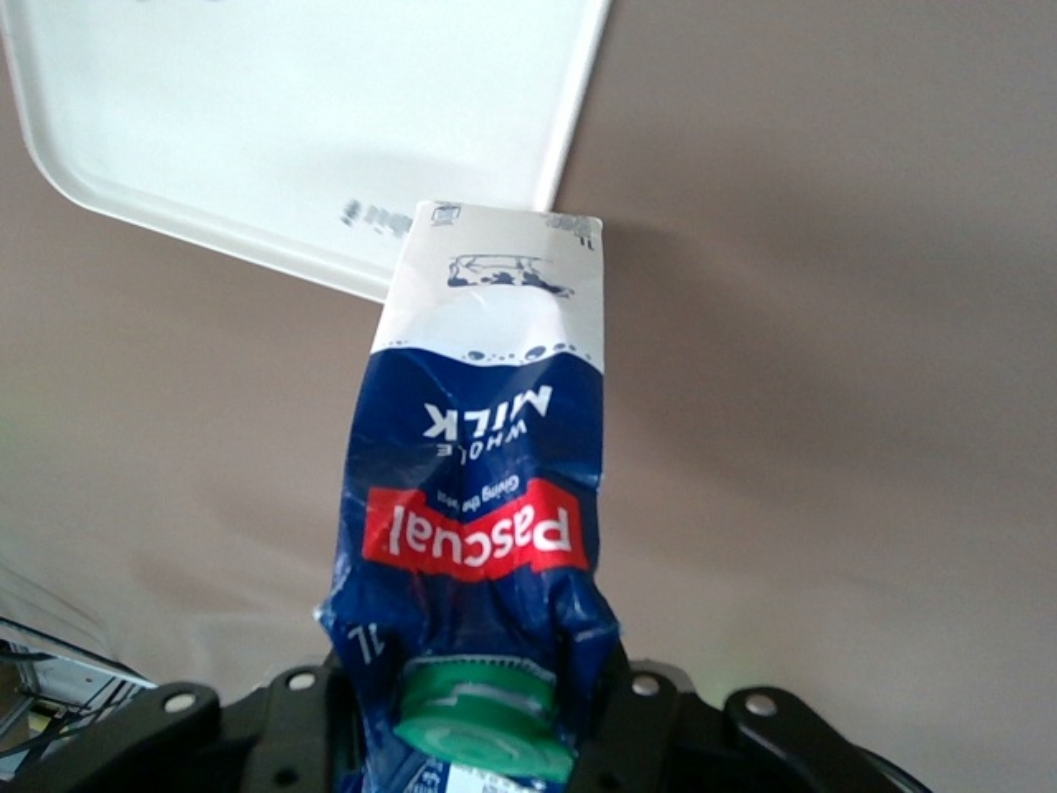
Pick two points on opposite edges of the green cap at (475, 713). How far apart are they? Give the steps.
Physical size ≈ 2.9 cm
Edge pixels: (401, 700), (554, 728)
Size in pixels = √((554 - 401)² + (728 - 700)²) = 156 px
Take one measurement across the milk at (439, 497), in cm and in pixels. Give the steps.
Physical size ≈ 5.5 cm
Edge pixels: (342, 497), (597, 497)
Size in pixels = 597 - 342 = 255 px
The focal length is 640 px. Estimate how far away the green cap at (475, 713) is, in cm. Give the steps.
Distance from the camera = focal length × physical size / size in pixels = 640 × 2.9 / 156 = 11.9 cm
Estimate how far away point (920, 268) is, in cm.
33.6
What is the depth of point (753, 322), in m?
0.370
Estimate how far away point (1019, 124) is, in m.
0.295
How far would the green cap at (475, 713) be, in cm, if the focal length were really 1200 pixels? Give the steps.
Distance from the camera = focal length × physical size / size in pixels = 1200 × 2.9 / 156 = 22.3 cm
